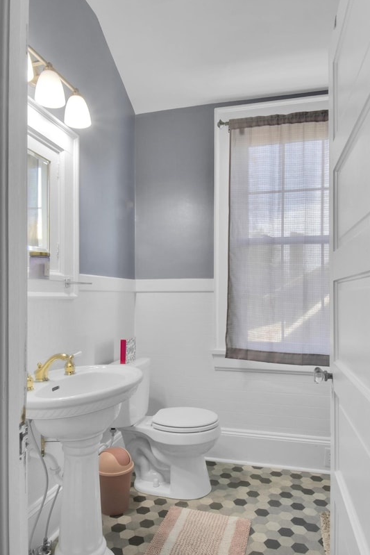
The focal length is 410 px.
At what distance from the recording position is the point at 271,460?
273cm

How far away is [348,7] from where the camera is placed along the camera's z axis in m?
1.13

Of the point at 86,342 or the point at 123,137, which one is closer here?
the point at 86,342

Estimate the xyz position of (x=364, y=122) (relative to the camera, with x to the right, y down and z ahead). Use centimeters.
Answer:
(40, -34, 94)

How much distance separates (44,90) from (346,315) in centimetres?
145

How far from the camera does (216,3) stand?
2.28 metres

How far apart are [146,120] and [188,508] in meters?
2.54

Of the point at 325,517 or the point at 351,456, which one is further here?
the point at 325,517

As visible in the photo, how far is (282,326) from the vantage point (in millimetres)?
2692

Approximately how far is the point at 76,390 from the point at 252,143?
6.36 ft

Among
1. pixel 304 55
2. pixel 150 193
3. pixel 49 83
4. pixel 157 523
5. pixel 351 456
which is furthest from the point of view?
pixel 150 193

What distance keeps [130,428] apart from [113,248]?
43.7 inches

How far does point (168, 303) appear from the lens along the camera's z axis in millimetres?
2950

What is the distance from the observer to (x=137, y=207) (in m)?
3.04

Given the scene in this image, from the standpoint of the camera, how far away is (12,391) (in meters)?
0.69

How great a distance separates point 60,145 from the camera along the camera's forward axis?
80.2 inches

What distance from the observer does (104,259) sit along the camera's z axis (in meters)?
2.52

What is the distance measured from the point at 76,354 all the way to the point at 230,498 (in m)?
1.27

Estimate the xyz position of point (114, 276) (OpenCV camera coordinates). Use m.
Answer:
(-0.45, -0.01, 2.67)

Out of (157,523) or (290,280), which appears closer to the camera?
(157,523)

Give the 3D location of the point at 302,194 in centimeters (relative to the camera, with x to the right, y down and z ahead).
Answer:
(75, -53, 270)

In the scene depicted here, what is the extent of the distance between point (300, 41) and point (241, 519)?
2617mm

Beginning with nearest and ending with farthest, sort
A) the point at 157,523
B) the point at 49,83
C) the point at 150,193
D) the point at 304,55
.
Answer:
1. the point at 49,83
2. the point at 157,523
3. the point at 304,55
4. the point at 150,193
